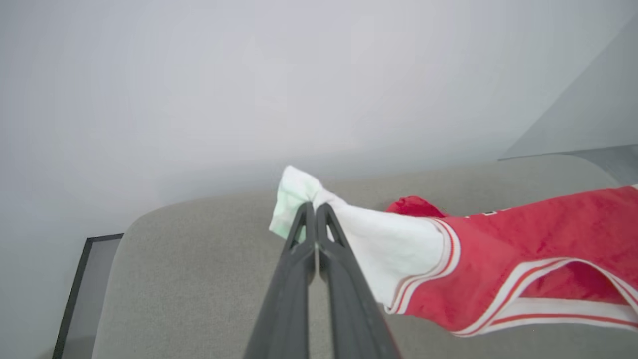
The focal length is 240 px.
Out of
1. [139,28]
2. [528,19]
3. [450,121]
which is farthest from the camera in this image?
[450,121]

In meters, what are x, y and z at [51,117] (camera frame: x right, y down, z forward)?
(-0.472, -0.128, 0.404)

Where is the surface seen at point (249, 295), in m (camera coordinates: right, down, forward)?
(-0.106, 0.161, 0.372)

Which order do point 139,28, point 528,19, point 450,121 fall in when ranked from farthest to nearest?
point 450,121
point 528,19
point 139,28

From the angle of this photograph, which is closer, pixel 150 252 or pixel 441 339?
pixel 441 339

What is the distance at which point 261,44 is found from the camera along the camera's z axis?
0.372 meters

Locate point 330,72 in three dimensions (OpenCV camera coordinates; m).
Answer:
(0.019, -0.209, 0.430)

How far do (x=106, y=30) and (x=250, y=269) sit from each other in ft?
1.313

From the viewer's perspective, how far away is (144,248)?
42.3 cm

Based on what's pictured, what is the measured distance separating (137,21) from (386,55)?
1.241ft

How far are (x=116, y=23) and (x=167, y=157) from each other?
265mm

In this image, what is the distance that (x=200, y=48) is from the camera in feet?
1.179

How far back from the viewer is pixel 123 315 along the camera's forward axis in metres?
0.360

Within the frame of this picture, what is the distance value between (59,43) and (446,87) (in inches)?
26.01

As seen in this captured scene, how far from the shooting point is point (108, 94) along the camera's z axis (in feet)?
1.282

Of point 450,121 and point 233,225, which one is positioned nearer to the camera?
point 233,225

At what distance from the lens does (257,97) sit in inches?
17.53

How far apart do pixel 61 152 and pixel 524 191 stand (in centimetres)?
97.3

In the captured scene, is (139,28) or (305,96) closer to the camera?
(139,28)

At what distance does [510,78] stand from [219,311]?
2.383 ft

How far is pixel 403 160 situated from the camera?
68.6cm

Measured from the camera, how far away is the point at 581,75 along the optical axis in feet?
1.966

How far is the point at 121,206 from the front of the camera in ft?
2.043
